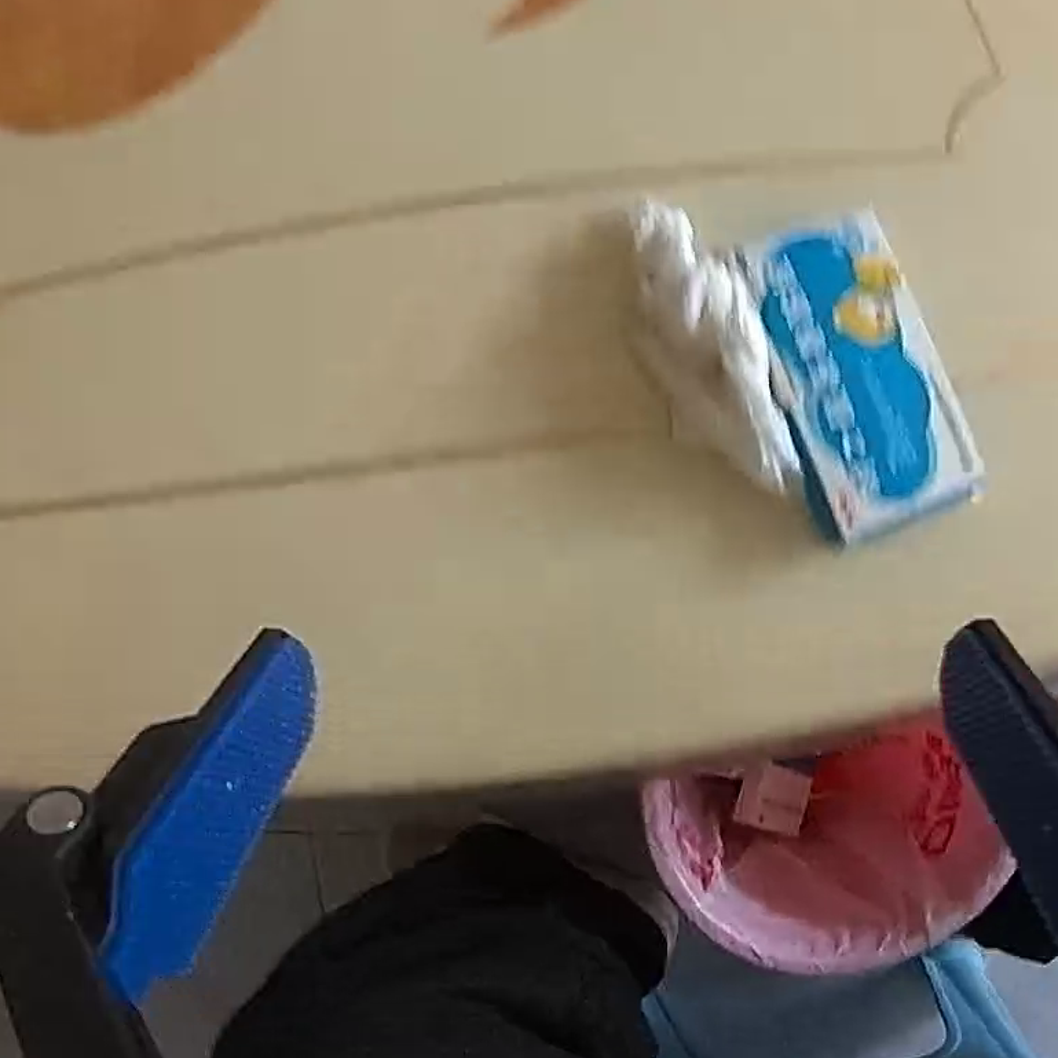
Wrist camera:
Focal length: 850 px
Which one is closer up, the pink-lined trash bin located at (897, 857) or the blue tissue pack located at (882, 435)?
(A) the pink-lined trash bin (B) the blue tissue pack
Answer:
B
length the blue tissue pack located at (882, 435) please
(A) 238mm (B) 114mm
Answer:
B
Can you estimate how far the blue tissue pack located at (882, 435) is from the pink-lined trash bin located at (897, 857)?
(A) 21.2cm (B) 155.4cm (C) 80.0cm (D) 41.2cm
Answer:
D
